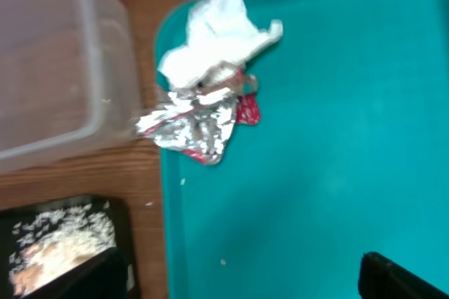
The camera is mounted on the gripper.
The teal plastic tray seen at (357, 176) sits 10.9 inches from the camera.
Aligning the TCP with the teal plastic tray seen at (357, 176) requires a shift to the right.
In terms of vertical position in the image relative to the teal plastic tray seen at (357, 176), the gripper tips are further down.
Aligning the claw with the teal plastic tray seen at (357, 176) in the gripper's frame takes 4.3 inches right and 2.5 inches down.
